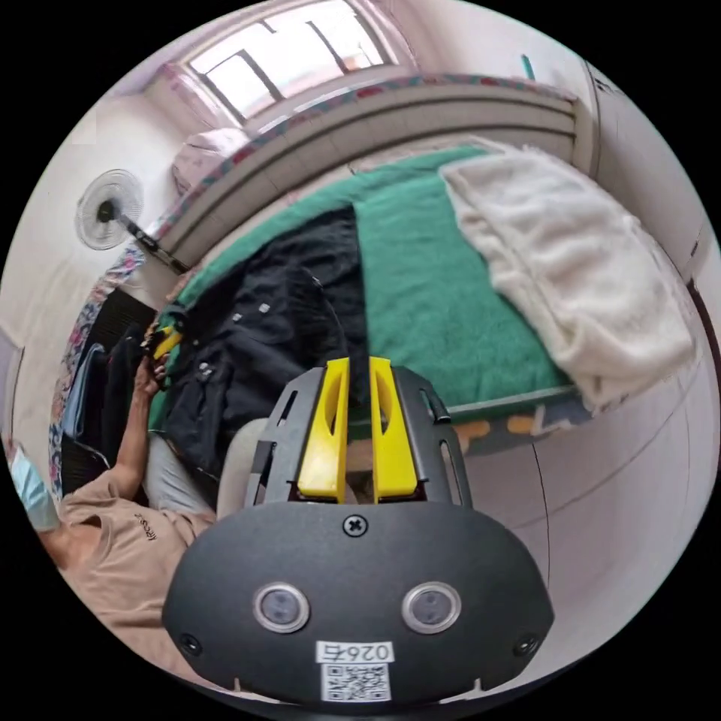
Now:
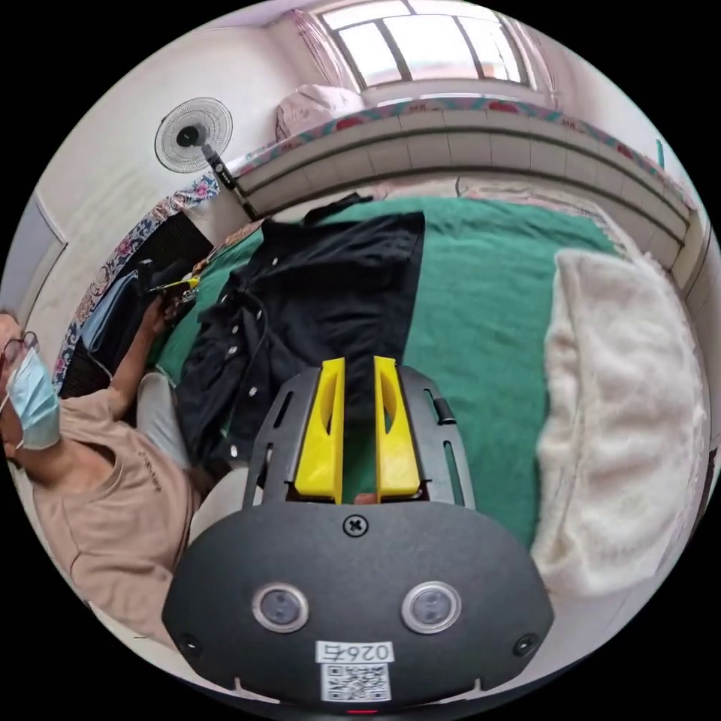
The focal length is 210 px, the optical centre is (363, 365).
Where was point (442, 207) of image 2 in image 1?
[344, 186]
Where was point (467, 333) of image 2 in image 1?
[397, 248]
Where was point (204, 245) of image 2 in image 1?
[147, 311]
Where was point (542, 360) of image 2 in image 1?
[462, 236]
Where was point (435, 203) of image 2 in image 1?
[338, 186]
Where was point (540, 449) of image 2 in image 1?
[495, 284]
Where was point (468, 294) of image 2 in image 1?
[387, 227]
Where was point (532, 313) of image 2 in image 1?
[440, 217]
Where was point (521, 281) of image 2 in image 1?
[423, 203]
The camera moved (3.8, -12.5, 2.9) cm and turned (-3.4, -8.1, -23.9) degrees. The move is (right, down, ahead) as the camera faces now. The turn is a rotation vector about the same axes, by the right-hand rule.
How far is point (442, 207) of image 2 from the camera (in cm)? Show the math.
In image 1: (344, 186)
Lens distortion: too large to triangulate
Depth by eye ≈ 41.1 cm
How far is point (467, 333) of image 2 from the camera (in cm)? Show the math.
In image 1: (397, 248)
Lens distortion: too large to triangulate
Depth by eye ≈ 27.2 cm
